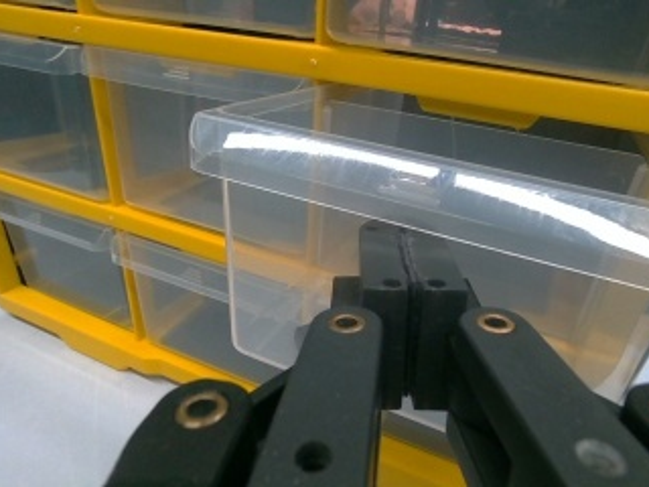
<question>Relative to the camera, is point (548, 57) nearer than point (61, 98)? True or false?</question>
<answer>true</answer>
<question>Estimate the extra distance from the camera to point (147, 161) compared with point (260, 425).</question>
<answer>It's 0.164 meters farther away.</answer>
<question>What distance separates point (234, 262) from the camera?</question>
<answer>0.149 meters.</answer>
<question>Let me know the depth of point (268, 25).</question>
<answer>The camera is 0.172 meters from point (268, 25).</answer>
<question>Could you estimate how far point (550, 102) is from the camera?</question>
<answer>Around 0.132 meters.</answer>
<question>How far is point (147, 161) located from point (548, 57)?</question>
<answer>Close to 0.189 meters.</answer>
